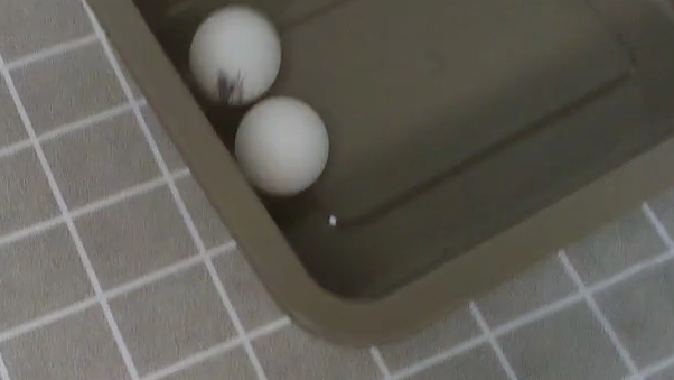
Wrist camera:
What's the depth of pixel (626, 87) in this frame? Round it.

Around 50cm

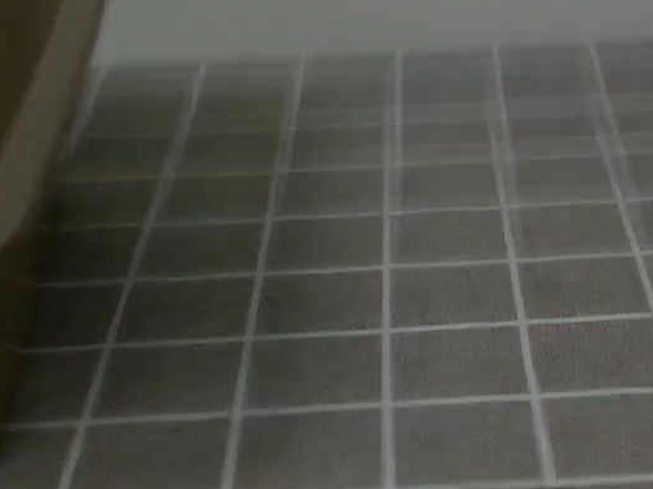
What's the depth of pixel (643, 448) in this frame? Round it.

Around 33cm

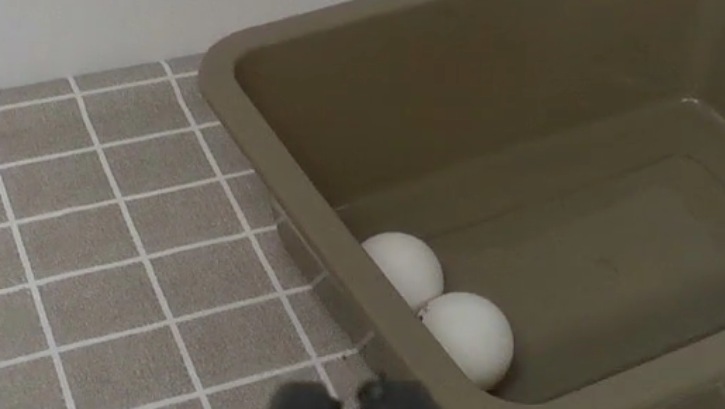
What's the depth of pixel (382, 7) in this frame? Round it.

Around 52cm

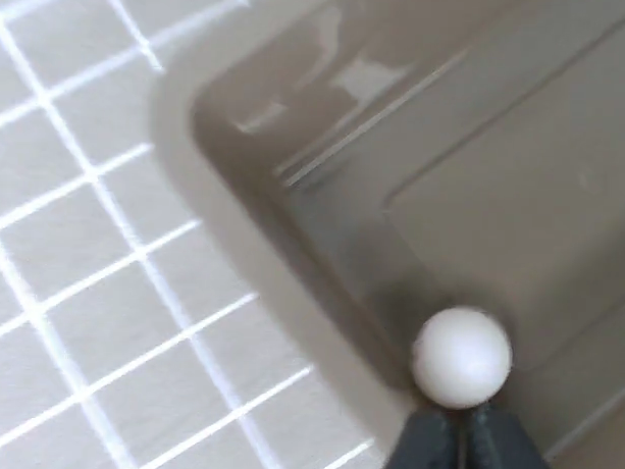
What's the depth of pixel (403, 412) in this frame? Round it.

Around 29cm

